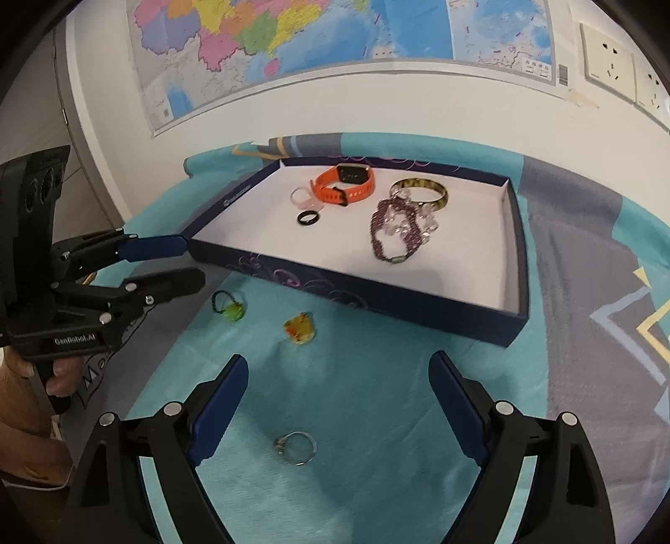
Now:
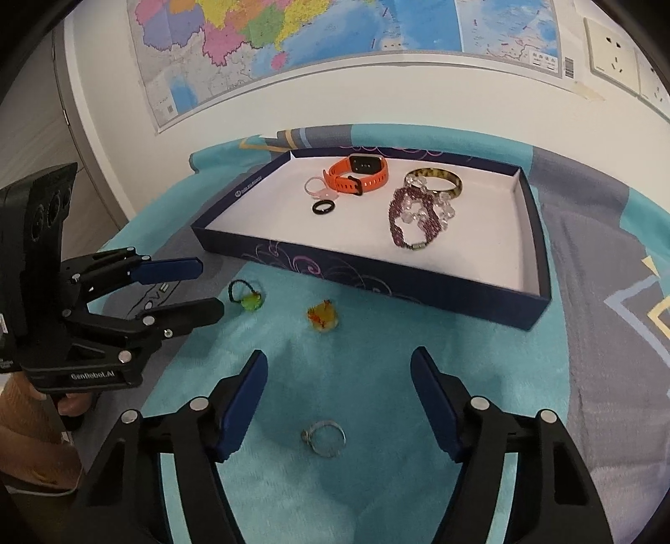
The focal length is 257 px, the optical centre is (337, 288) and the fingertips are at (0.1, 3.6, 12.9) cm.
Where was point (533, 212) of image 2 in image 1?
[518, 225]
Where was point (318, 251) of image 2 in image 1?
[296, 265]
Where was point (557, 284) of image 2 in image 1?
[540, 299]
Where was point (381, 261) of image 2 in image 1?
[357, 277]
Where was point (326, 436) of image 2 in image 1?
[297, 445]
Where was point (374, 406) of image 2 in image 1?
[344, 418]
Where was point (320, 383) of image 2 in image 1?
[294, 394]
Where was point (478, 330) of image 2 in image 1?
[454, 345]
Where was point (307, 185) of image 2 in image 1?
[294, 195]
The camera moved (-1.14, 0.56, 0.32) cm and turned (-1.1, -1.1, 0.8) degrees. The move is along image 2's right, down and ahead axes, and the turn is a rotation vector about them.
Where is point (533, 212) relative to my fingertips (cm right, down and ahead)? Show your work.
Match in image 1: (518, 225)
Lens distortion: too large to triangulate
Depth by eye ≈ 15.5 cm
Right of the camera ≈ 15.8 cm
Down from the camera ≈ -6.1 cm
From the fingertips = (right, down, depth) − fingertips = (15.8, -6.1, 15.5) − (0.1, 3.6, 12.9) = (15.7, -9.7, 2.6) cm
Between the fingers? no
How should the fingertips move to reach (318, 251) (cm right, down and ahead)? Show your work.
Match in image 1: (296, 265)
Lens distortion: small
Corrected for the turn = (296, 265) rotated by (1.1, 1.1, -0.8) degrees = (301, 261)
Shift in x = 301 − 318 = -17 px
Pixels from centre = 301 − 337 = -36 px
Depth = (focal length × move right − pixels from centre × move ahead) ÷ shift = (257 × (-1.14) − (-36) × 0.32) ÷ (-17) = (-292.98 − (-11.52)) ÷ (-17) = -281.46 ÷ (-17) = 16.6 cm
Right of the camera = (x − centre x) × depth ÷ focal length = (318 − 337) × 16.6 ÷ 257 = -1.2 cm
Down from the camera = (y − centre y) × depth ÷ focal length = (251 − 288) × 16.6 ÷ 257 = -2.4 cm
From the fingertips = (right, down, depth) − fingertips = (-1.2, -2.4, 16.6) − (0.1, 3.6, 12.9) = (-1.3, -6.0, 3.7) cm
Between the fingers? no
